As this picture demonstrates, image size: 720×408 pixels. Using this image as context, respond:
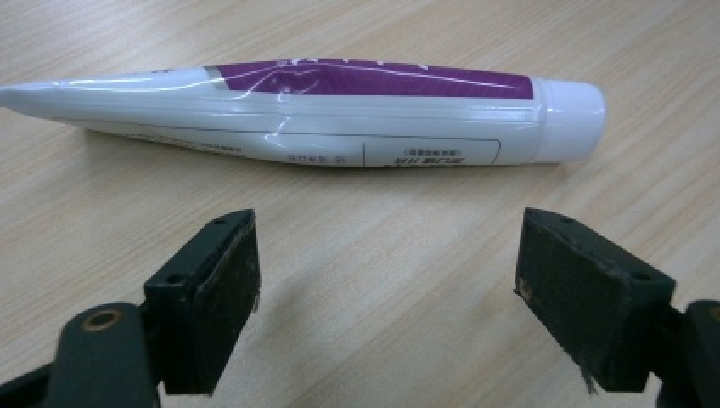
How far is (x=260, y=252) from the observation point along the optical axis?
12.6cm

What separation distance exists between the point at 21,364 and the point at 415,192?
0.444 ft

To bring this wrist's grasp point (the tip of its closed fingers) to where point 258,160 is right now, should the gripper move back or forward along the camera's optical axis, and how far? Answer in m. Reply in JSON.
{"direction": "forward", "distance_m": 0.030}

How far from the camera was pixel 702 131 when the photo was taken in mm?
143

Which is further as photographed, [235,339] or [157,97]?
[157,97]

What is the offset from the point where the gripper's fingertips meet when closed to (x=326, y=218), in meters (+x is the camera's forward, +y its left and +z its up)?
(0.018, 0.021, 0.002)

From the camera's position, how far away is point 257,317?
0.116 meters

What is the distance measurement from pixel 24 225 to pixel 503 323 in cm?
17.0

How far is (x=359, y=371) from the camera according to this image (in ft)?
0.352

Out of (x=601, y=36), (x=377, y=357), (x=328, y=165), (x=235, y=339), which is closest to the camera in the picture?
(x=235, y=339)

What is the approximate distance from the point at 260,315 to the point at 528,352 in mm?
82

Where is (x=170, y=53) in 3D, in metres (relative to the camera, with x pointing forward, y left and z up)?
(0.175, 0.090, 0.072)

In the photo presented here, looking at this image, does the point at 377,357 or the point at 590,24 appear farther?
the point at 590,24

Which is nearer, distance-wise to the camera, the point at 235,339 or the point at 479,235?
the point at 235,339

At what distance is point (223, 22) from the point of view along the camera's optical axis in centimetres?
18.4

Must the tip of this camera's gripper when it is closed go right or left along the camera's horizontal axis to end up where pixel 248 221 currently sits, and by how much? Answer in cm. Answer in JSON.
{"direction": "left", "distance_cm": 3.7}

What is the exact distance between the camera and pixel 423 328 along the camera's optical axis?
0.112 m

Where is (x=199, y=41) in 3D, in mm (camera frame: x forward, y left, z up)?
(178, 78, 79)

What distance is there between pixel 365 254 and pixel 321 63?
66mm

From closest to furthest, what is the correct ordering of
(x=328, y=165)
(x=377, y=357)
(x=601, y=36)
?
(x=377, y=357) → (x=328, y=165) → (x=601, y=36)

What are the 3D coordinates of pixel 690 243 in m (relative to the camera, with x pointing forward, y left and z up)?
(0.122, -0.110, -0.013)

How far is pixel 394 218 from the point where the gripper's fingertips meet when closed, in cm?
1.7

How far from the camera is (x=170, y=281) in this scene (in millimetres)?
65

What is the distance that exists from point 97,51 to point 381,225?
0.164 meters

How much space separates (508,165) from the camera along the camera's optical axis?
0.456 feet

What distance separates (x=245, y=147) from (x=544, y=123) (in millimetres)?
101

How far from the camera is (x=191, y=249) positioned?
0.244 ft
